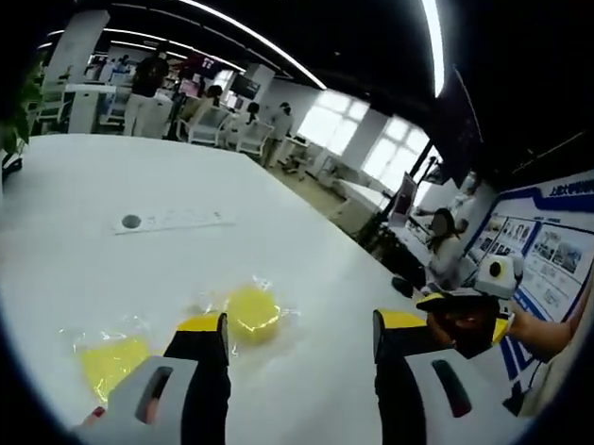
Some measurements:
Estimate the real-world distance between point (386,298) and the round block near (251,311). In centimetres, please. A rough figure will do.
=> 43 centimetres
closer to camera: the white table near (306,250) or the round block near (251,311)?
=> The round block
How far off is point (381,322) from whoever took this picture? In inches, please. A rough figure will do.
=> 3 inches
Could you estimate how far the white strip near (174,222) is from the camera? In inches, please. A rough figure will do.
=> 14 inches
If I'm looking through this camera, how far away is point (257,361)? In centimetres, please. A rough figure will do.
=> 22 centimetres
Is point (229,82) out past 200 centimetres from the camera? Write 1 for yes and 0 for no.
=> 1
